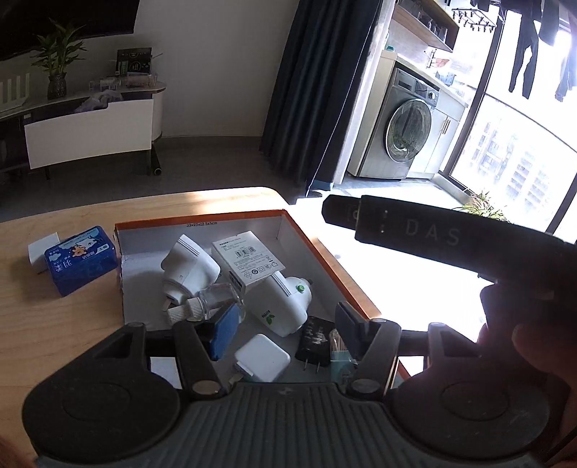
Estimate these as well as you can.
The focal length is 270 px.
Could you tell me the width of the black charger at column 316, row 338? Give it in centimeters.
3.0cm

